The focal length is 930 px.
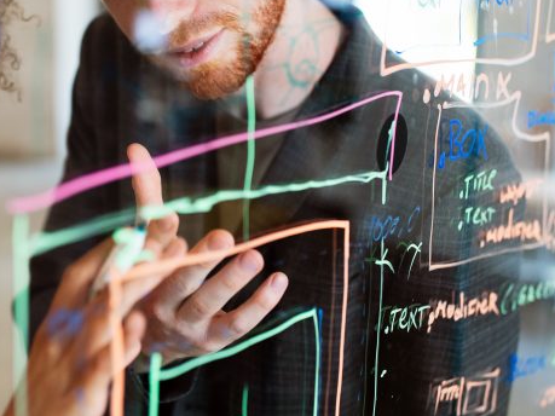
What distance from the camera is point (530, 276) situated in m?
1.20

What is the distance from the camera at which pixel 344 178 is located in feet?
2.84

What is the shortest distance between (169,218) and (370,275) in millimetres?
275

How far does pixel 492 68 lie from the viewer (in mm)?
1039

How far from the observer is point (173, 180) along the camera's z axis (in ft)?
2.34

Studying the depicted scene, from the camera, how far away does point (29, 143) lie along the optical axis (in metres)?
0.61

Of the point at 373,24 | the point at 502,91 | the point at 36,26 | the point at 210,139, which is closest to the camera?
the point at 36,26

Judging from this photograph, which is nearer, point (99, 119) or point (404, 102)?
point (99, 119)

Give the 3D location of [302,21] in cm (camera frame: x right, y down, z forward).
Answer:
(2, -16, 80)

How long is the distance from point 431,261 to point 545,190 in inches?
10.4

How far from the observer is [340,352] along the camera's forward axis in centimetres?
90

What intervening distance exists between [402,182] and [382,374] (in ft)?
0.64

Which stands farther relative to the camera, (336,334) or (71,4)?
(336,334)

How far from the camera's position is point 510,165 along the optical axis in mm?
1115

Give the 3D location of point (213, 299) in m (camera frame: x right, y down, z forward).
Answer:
(-0.05, 0.07, 0.76)

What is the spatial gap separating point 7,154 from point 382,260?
0.44 metres

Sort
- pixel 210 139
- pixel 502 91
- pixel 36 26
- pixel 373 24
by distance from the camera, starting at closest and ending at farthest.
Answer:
pixel 36 26
pixel 210 139
pixel 373 24
pixel 502 91

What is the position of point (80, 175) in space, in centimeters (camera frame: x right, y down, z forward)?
(-14, -2, 65)

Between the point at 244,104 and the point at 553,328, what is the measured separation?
2.29 feet

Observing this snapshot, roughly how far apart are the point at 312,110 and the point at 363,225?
136 mm

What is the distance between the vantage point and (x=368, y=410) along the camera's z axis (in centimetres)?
96

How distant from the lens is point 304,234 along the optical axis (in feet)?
2.73

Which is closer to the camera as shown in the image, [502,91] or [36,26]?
[36,26]
